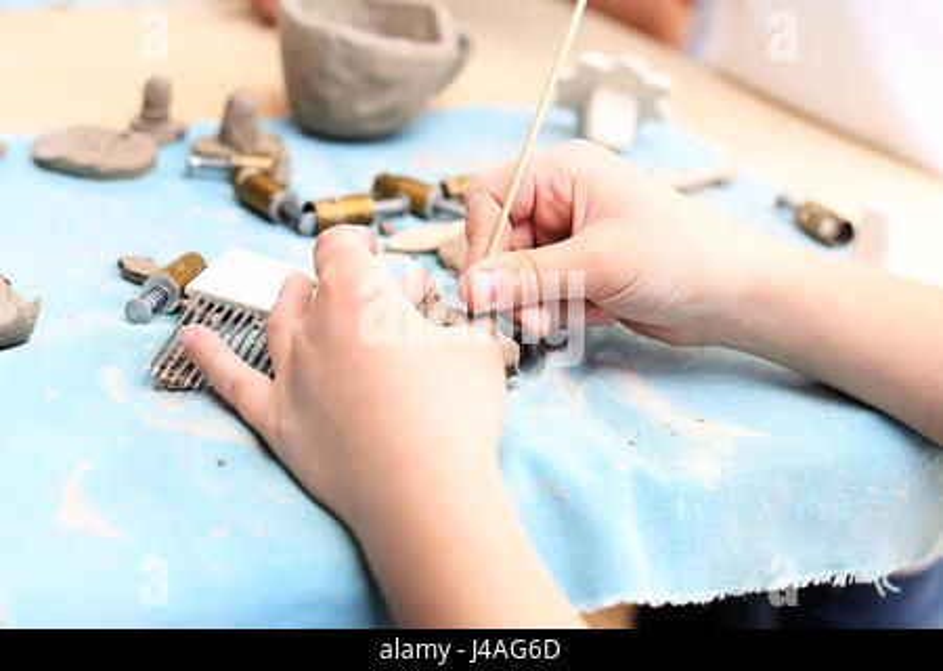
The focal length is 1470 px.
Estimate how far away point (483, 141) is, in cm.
86.3
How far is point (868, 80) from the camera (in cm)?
93.8
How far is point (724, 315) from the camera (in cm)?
61.2
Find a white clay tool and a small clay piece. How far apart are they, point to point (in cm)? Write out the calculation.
White clay tool: pixel (225, 315), depth ~ 62.3 cm
Small clay piece: pixel (97, 154), depth ~ 73.6 cm
Gap across the image ~ 11.7 cm
Depth gap = 73.6 - 62.3 = 11.3 cm
Straight-line distance = sqrt(gap across the image**2 + depth gap**2) = sqrt(11.7**2 + 11.3**2) = 16.3 cm
